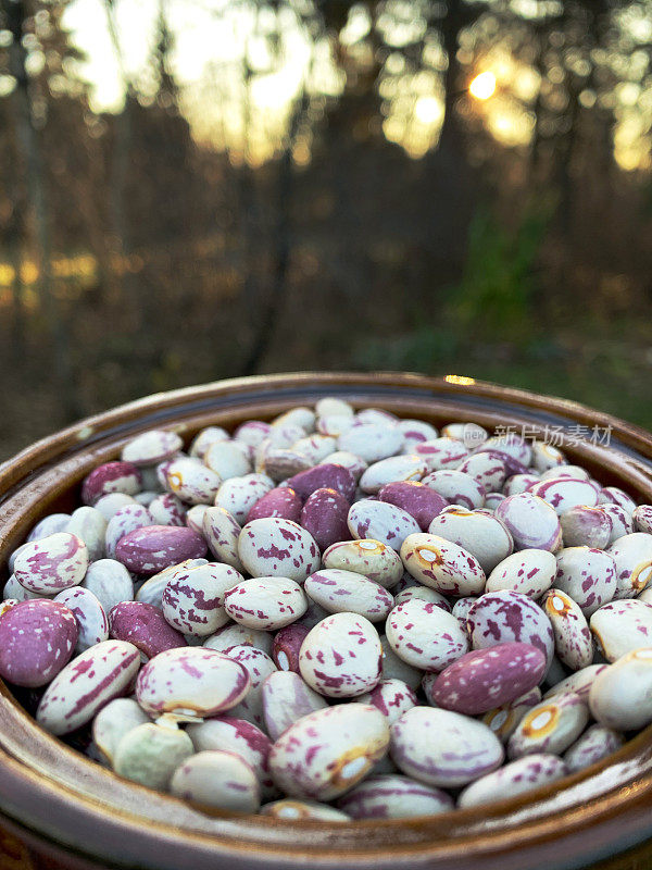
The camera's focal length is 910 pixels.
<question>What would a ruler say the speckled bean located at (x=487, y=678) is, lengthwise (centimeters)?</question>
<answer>1.5</answer>
